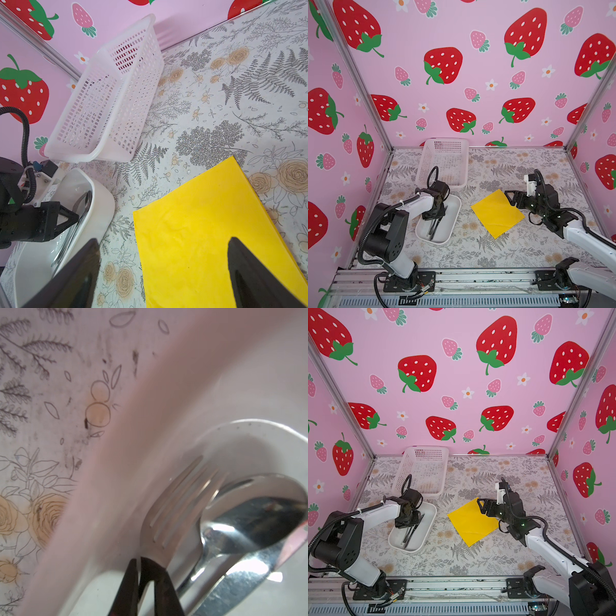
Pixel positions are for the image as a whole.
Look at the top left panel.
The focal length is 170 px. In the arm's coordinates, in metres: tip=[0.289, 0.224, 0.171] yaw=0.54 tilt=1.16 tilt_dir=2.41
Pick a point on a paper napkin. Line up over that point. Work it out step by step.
Paper napkin: pixel (200, 240)
Going straight down, the gripper lands at: (238, 262)
Gap right in the picture ≈ -0.043 m
Gap up in the picture ≈ 0.026 m
Picture right, in the arm's axes = (cos(yaw), sin(yaw)) = (cos(0.54), sin(0.54)) = (0.858, 0.514)
Picture up, in the arm's axes = (-sin(yaw), cos(yaw)) = (-0.514, 0.858)
Move = gap right · picture right + gap up · picture up = -0.043 · (0.858, 0.514) + 0.026 · (-0.514, 0.858) = (-0.050, 0.000) m
Goal = tip + move = (0.289, 0.224) + (-0.050, 0.000) = (0.239, 0.224) m
Distance to move = √((-0.050)² + 0.000²) = 0.050 m
Lined up already (within 0.02 m)? 0.050 ≥ 0.02, so no
